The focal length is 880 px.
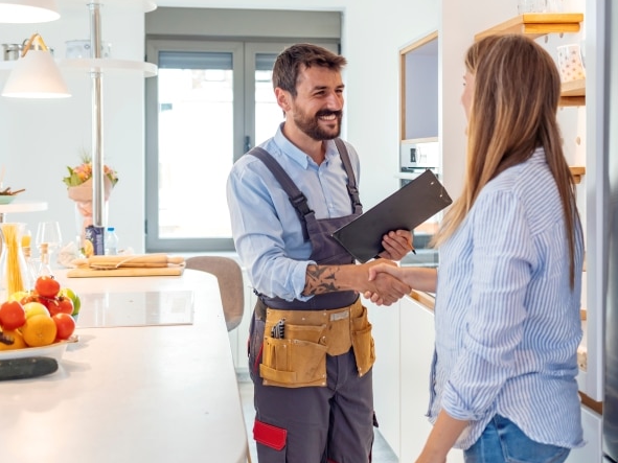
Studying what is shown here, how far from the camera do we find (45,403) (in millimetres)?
1528

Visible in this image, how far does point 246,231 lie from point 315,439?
1.97 ft

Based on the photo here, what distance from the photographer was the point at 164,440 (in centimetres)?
131

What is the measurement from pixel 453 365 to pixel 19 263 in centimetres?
124

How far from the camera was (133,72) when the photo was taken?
4.16m

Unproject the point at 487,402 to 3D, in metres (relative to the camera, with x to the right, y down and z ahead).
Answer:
(0.31, 0.30, 1.51)

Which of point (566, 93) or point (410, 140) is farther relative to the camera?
point (410, 140)

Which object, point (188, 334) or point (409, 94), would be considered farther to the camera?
point (409, 94)

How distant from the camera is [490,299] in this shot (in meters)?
1.46

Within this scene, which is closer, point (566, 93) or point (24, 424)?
point (24, 424)

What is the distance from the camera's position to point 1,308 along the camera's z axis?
5.63 ft

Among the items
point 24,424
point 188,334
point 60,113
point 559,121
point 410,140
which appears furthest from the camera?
point 60,113

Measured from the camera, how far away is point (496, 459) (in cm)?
158

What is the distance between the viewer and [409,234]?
2.51 meters

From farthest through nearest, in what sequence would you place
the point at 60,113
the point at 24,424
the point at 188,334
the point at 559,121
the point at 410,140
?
the point at 60,113
the point at 410,140
the point at 559,121
the point at 188,334
the point at 24,424

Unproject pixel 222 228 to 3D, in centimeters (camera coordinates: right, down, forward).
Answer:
(-58, -2, 591)

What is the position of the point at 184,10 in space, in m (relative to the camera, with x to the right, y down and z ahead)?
(-0.79, -1.41, 5.62)

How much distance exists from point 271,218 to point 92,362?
2.38ft

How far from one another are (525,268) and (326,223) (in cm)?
107

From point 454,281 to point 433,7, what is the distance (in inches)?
169

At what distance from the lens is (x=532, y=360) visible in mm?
1543

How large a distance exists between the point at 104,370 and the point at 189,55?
428 centimetres

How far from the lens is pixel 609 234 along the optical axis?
1680 mm
